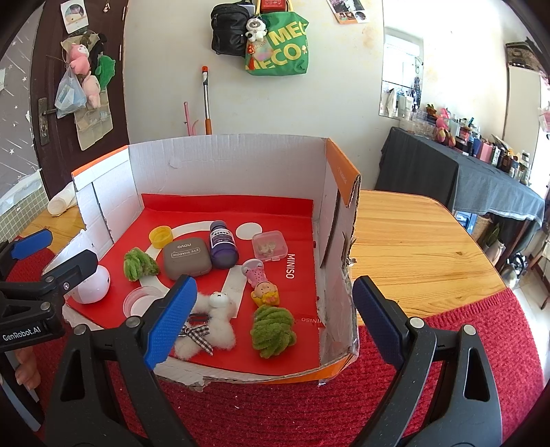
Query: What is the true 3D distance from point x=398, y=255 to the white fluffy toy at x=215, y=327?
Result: About 20.4 centimetres.
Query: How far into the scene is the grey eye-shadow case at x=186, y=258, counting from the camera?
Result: 17.6 centimetres or so.
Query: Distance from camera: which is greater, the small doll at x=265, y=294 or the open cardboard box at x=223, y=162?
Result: The open cardboard box, it's more distant.
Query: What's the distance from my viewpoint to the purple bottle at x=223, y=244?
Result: Around 19.0 centimetres.
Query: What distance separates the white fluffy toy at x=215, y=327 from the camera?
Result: The white fluffy toy at x=215, y=327 sits about 12.2 centimetres away.
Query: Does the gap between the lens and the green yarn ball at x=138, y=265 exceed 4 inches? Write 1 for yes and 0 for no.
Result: 1
